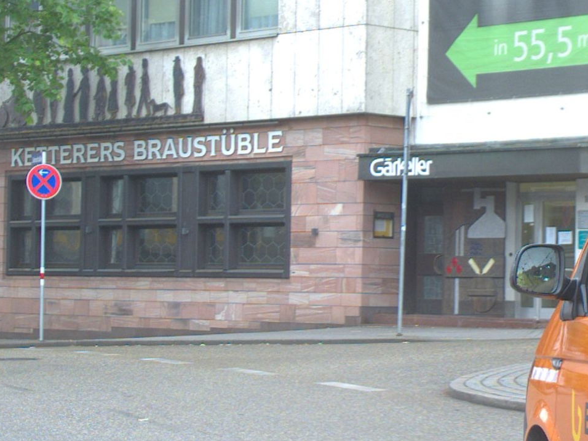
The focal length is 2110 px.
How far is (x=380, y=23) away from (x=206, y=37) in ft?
16.4

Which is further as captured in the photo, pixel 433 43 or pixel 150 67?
pixel 150 67

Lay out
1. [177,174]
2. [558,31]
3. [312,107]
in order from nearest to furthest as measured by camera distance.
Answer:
[558,31] < [312,107] < [177,174]

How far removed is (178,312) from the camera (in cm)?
4208

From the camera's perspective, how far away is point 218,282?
41.3 meters

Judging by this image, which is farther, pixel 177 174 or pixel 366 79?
pixel 177 174

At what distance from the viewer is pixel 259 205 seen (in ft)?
134

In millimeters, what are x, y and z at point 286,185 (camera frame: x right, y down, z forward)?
(-136, -658, 40024)

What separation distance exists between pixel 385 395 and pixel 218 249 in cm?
1937

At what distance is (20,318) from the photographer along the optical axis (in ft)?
152

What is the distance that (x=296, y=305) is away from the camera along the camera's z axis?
39.5 m

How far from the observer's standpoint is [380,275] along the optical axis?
3786 centimetres

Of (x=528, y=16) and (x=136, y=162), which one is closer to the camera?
(x=528, y=16)

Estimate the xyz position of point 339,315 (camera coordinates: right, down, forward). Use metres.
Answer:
(0.83, 1.73, 38.63)

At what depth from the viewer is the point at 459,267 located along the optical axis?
1498 inches

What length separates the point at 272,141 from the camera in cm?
4015

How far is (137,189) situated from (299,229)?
5.31 metres

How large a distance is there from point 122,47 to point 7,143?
3.98 metres

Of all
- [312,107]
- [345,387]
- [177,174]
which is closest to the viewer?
[345,387]

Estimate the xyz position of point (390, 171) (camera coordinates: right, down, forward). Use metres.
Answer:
(1.71, -0.85, 37.25)

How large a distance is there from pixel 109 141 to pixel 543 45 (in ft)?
36.9

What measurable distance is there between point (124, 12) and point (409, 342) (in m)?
11.1

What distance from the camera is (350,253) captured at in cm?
3847
